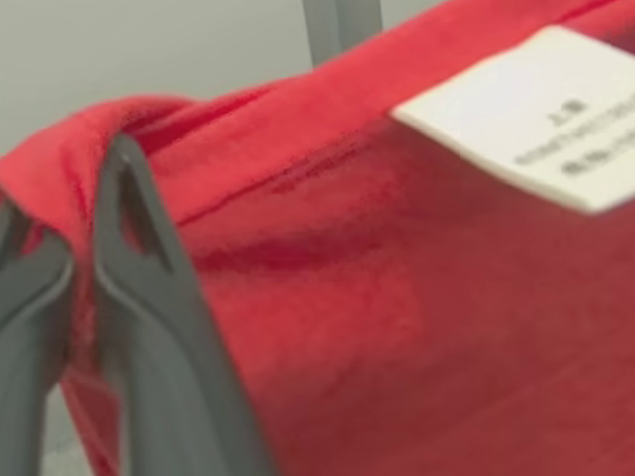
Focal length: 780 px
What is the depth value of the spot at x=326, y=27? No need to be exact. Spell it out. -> Six hundred forty-four millimetres.
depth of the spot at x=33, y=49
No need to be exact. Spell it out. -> Five hundred fifteen millimetres.
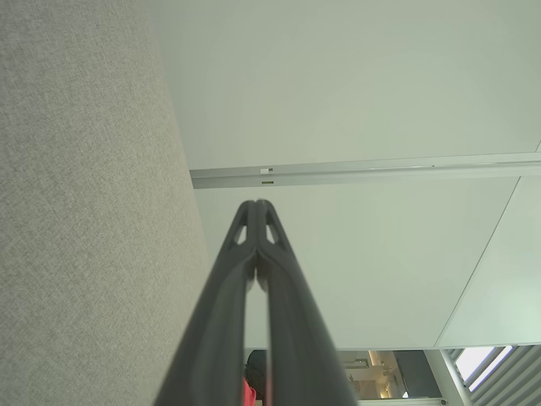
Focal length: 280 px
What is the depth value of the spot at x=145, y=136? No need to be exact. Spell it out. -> Two hundred ninety-two millimetres.
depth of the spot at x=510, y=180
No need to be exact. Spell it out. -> Eight hundred twenty-nine millimetres.
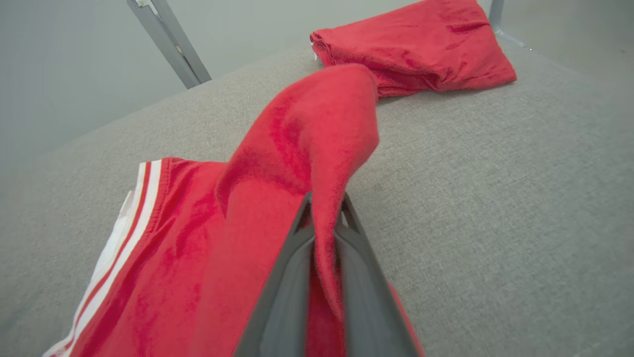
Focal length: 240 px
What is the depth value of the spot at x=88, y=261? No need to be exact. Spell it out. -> One hundred ninety-three millimetres.
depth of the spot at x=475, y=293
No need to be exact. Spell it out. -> One hundred thirty-one millimetres.
